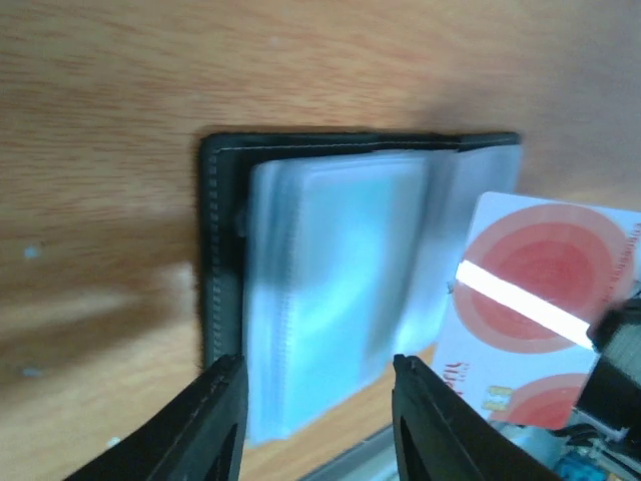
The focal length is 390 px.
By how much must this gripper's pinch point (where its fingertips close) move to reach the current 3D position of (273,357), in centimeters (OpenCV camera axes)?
(-1.3, 0.1, 1.9)

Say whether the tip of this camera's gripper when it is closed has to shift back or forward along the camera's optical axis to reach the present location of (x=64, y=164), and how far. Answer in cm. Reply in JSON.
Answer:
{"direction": "back", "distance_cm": 1.9}

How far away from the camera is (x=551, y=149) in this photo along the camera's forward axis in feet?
0.71

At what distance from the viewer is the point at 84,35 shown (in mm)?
71

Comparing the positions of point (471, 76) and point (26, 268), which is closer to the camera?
point (26, 268)

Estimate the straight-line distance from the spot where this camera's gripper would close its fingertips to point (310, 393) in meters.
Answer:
0.04

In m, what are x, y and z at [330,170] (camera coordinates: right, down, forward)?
(0.003, -0.018, 0.105)

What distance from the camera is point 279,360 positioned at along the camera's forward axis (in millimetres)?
116

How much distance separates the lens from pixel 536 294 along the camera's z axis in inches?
4.94

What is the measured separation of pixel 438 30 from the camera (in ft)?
0.42

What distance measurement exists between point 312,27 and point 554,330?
0.12 metres

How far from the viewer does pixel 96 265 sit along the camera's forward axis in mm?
87

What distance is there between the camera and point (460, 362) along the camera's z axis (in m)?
0.14

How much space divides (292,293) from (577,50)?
194 millimetres

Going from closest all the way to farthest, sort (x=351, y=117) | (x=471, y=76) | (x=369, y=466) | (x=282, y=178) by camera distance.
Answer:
1. (x=282, y=178)
2. (x=351, y=117)
3. (x=471, y=76)
4. (x=369, y=466)

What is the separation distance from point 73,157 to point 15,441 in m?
0.07

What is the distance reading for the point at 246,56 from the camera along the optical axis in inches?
3.61

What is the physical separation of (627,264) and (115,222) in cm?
14.4

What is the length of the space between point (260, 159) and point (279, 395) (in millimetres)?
73

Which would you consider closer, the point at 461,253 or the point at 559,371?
the point at 559,371

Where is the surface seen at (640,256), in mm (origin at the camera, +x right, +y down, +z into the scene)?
(97, 6, 117)

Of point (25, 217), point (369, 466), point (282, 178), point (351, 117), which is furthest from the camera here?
point (369, 466)

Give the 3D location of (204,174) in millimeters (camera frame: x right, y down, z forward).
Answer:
(-27, -15, 92)

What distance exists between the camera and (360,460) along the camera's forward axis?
0.702 feet

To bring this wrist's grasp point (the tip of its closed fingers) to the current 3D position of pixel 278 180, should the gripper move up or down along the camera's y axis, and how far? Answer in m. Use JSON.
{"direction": "up", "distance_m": 0.048}

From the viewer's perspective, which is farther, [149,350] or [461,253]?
[461,253]

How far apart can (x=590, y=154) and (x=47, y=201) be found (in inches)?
11.92
